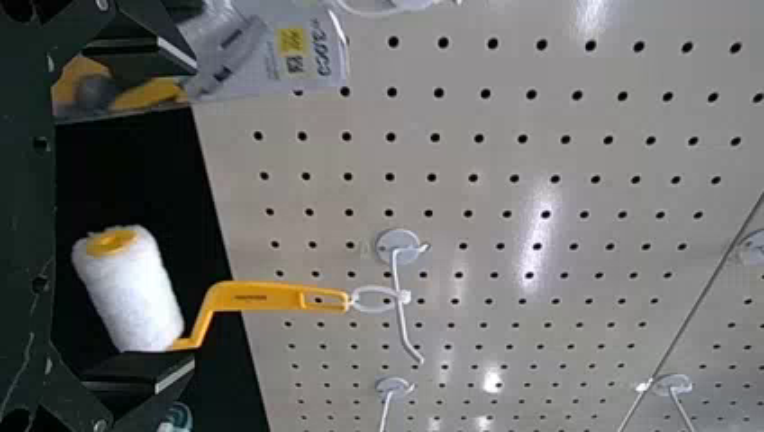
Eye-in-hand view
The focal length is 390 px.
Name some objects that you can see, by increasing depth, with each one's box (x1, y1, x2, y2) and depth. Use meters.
white paint roller: [72, 225, 184, 351]; 0.221 m
white pegboard: [196, 0, 764, 432]; 0.270 m
white metal hook: [377, 229, 431, 365]; 0.298 m
white metal hook: [377, 376, 414, 432]; 0.389 m
white metal hook: [652, 374, 696, 432]; 0.390 m

